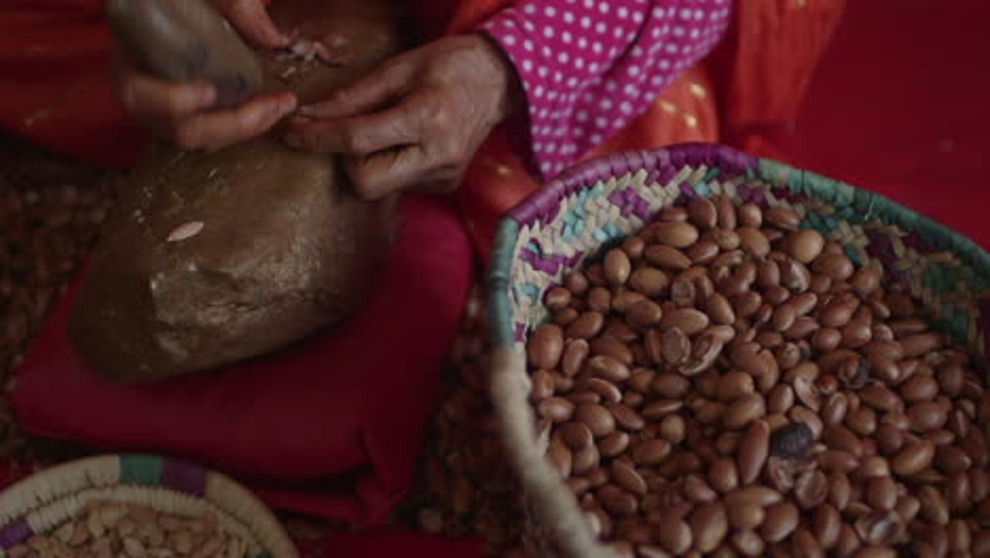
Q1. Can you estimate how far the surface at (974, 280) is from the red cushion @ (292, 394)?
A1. approx. 48.3 cm

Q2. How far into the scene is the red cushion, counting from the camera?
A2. approx. 108.3 cm

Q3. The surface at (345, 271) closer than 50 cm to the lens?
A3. no

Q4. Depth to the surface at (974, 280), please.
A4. approx. 95.0 cm

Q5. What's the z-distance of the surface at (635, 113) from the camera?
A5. approx. 117.9 cm

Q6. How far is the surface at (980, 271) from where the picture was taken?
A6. approx. 94.4 cm

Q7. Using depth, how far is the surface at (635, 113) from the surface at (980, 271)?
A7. approx. 33.3 cm

